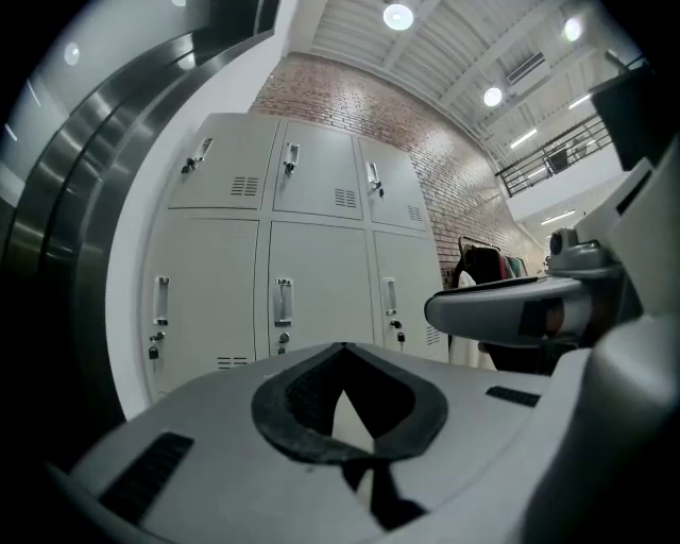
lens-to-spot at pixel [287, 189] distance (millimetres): 402
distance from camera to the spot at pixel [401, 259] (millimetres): 489
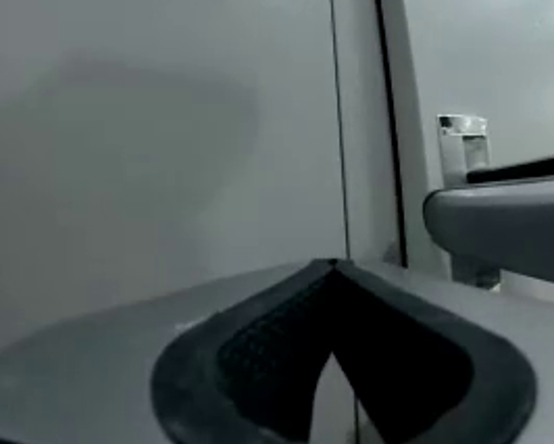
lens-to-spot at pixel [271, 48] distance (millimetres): 135
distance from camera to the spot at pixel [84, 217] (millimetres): 123
